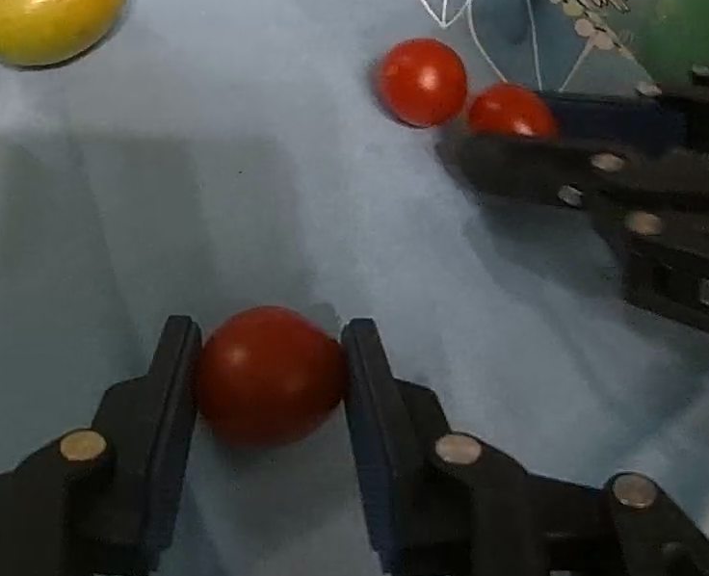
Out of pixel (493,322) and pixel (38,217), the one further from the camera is pixel (493,322).
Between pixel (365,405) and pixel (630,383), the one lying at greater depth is pixel (630,383).
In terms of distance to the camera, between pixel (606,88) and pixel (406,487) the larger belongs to pixel (606,88).
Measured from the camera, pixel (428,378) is 15 cm away.
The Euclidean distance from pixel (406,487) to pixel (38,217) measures 11 cm.
